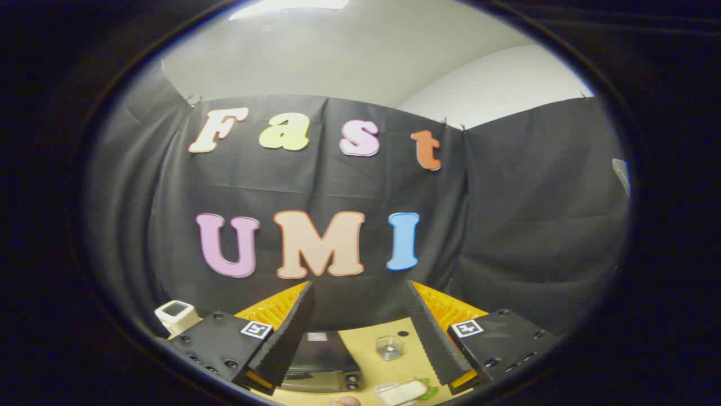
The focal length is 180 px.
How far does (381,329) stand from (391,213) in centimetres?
67.1

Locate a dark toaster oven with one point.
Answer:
[322,361]

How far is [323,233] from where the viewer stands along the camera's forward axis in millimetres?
749

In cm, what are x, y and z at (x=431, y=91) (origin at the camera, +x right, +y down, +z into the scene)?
(81.1, -163.8, 167.0)

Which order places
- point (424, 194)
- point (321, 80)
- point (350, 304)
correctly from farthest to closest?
point (321, 80)
point (424, 194)
point (350, 304)

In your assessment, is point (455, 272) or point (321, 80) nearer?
point (455, 272)

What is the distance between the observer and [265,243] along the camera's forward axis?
0.659 m

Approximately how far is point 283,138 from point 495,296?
1.408 metres

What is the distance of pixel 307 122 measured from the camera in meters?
0.775

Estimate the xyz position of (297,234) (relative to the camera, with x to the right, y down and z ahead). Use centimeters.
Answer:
(-27.1, 11.3, 70.5)

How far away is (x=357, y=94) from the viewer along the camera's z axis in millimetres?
2086

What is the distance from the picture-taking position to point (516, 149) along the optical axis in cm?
71.8

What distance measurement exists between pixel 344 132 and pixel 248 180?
0.524 m

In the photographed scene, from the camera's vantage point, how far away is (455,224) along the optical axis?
1000mm

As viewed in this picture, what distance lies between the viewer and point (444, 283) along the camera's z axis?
3.165 feet

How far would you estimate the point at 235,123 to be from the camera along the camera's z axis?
2.143 ft

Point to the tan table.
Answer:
[414,361]

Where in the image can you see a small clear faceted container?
(390, 347)

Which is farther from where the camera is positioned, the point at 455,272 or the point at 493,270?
the point at 455,272

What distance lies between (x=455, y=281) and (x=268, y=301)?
1.161m
